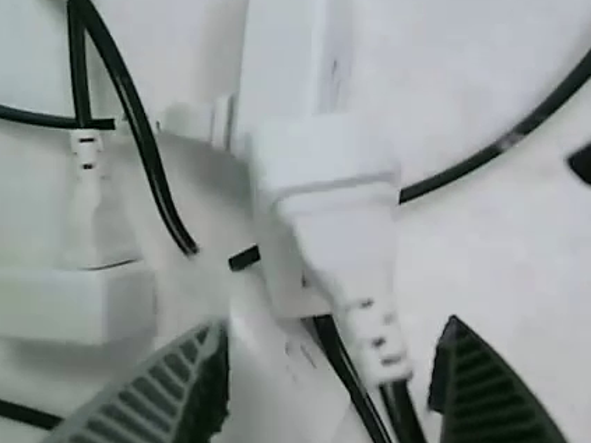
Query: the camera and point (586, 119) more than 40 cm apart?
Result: No
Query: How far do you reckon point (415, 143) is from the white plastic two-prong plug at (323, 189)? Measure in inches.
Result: 1.5 in
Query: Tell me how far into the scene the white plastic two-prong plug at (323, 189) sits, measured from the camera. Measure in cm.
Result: 13.4 cm
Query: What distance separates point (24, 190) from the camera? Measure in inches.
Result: 6.8 in
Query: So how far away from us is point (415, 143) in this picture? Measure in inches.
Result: 6.4 in
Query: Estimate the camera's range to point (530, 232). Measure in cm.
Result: 15.9 cm
